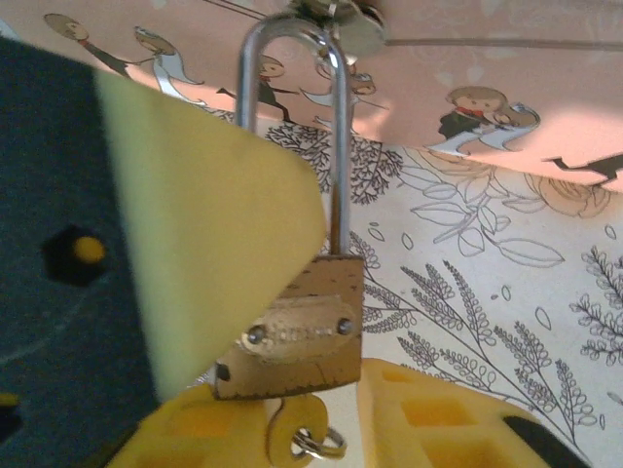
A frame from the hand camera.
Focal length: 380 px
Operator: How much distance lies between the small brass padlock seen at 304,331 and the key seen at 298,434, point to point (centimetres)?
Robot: 3.4 cm
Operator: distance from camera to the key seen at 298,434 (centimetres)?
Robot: 8.7 cm
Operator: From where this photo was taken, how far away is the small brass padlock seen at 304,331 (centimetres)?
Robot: 6.9 cm
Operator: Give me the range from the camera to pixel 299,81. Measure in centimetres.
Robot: 10.9 cm
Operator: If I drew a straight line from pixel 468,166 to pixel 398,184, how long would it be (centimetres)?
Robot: 2.5 cm
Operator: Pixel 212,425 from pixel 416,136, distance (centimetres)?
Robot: 10.0 cm
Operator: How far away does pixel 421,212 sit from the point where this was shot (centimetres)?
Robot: 12.7 cm
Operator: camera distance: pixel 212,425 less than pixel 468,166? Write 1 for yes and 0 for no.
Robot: 1
